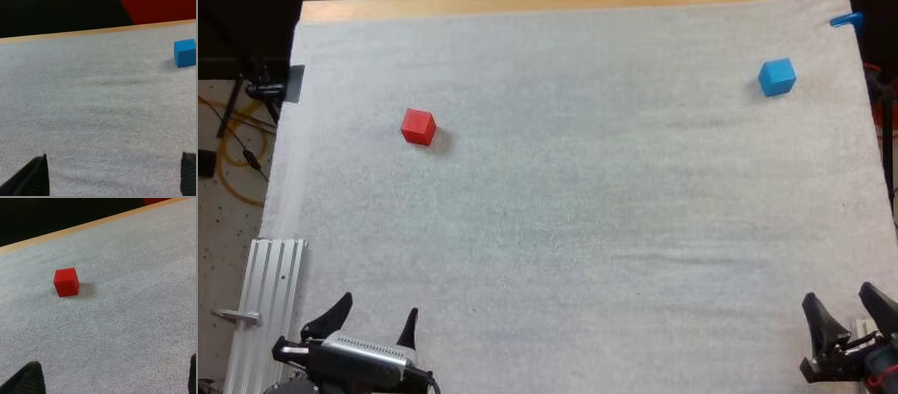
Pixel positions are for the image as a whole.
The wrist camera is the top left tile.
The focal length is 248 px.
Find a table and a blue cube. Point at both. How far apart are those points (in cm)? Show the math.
Table: at (68, 37), depth ≈ 72.5 cm
Blue cube: at (186, 52), depth ≈ 49.4 cm
Difference across the image ≈ 27.7 cm
Depth difference = 72.5 − 49.4 = 23.1 cm
Distance = √(difference across the image² + depth difference²) = √(27.7² + 23.1²) = 36.1 cm
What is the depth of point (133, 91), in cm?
48.8
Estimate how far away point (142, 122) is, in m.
0.424
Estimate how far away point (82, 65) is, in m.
0.598
